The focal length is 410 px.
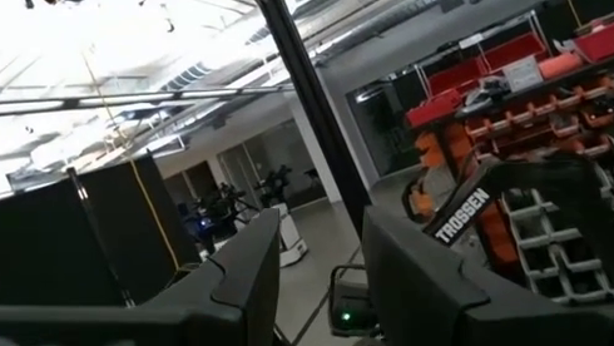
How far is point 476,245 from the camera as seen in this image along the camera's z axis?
2.717 meters

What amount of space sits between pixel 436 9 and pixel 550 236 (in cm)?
367.5

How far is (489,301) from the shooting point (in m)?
0.061

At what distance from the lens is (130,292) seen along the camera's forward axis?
2.053m

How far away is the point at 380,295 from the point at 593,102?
2.287m

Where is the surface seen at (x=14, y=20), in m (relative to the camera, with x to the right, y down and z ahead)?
(-2.148, -1.116, 2.771)

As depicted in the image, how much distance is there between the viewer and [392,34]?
518.8 cm

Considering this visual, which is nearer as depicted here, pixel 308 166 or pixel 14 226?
pixel 14 226

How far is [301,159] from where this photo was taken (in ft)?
17.926

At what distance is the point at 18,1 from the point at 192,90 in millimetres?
2195

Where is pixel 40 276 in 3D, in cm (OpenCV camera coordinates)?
(-120.8, 46.9, 176.9)

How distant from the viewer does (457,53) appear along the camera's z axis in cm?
435.8

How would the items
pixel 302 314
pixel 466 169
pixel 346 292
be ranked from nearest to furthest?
1. pixel 346 292
2. pixel 466 169
3. pixel 302 314

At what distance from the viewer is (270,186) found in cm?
524.4

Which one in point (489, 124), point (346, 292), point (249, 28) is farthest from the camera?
point (249, 28)

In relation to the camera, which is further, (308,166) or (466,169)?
(308,166)

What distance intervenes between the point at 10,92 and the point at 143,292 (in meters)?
2.702

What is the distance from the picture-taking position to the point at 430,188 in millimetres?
2803

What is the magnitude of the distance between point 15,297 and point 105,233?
0.485 m

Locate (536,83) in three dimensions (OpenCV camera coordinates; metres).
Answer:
(1.098, -0.431, 1.985)

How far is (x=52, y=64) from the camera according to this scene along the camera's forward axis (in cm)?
341.6

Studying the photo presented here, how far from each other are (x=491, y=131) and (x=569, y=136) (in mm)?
339

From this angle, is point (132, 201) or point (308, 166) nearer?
point (132, 201)
